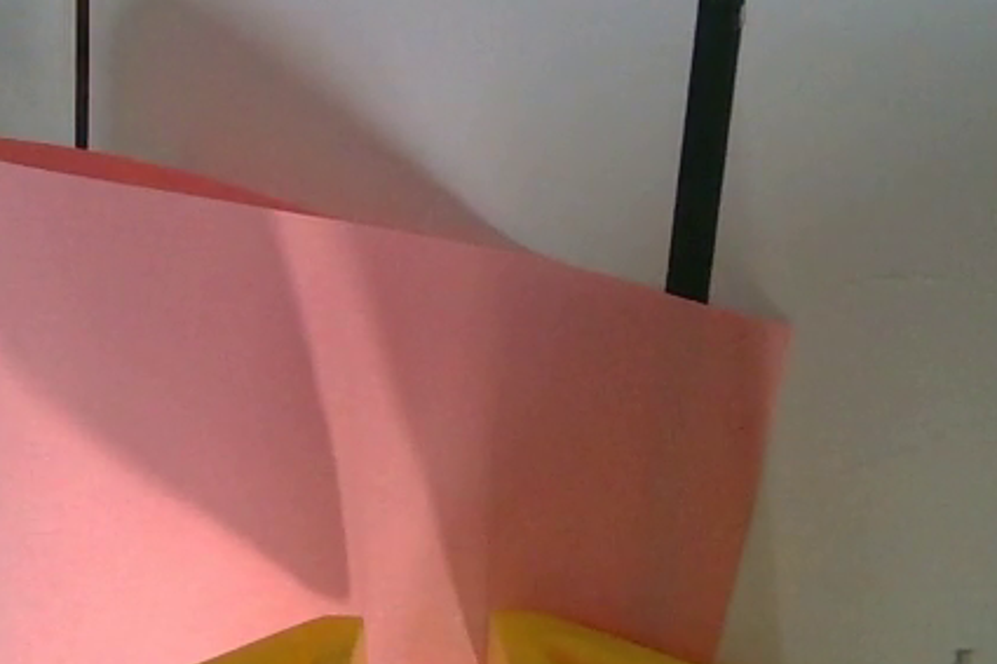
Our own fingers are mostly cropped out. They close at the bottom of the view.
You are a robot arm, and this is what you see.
In camera terms, does the TCP go up or down to point at the paper at (x=242, y=378)?
up
Could you tell me how far to the left or right the paper at (x=242, y=378) is from the fingers, in centimetres?
left 1.9 centimeters
Estimate how much forward motion is left before the fingertips draw even with the paper at (x=242, y=378). In centimetres, please.
approximately 1.6 centimeters
